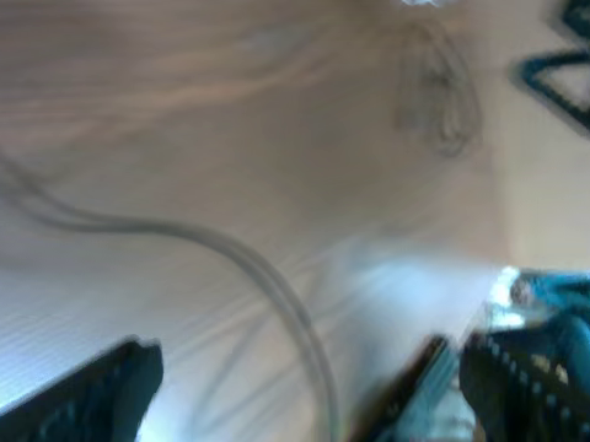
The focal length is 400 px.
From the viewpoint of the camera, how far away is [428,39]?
56.3 cm

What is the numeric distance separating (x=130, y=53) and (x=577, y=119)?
31.9 centimetres

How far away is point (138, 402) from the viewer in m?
0.092

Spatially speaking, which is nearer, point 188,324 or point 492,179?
point 188,324

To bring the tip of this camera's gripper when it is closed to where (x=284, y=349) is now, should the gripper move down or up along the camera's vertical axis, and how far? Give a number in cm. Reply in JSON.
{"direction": "down", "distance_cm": 8.6}

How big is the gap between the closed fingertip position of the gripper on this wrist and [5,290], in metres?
0.215

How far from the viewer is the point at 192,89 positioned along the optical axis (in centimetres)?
31.0

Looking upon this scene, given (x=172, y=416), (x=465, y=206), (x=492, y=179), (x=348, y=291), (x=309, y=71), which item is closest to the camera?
(x=172, y=416)

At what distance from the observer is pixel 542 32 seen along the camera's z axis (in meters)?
0.646

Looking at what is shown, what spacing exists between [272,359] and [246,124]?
0.210 metres

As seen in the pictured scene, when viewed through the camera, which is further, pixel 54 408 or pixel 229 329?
pixel 229 329

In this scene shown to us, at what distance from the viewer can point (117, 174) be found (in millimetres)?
273

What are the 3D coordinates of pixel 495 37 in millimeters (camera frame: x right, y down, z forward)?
(360, -330, 695)

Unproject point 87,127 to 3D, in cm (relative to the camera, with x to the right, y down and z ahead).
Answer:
(-13.2, -6.0, 26.0)

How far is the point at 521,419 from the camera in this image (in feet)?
0.247

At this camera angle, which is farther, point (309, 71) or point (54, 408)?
point (309, 71)

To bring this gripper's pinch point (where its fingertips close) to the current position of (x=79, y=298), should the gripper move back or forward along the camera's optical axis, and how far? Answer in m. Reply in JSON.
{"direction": "forward", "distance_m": 0.162}

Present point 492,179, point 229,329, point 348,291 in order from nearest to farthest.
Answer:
1. point 229,329
2. point 348,291
3. point 492,179

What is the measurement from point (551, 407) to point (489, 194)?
73.3 centimetres

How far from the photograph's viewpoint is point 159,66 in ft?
0.959

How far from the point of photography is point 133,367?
90 mm

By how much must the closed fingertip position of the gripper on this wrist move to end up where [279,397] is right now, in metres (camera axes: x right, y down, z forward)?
(-0.018, 0.129, 0.273)

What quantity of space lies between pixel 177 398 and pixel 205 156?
18.5 centimetres

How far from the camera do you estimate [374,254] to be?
1.547 ft

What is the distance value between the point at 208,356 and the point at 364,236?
0.223 metres

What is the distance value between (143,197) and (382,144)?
0.303 metres

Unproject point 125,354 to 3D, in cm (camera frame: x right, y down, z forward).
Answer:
(-3.6, 2.9, 8.7)
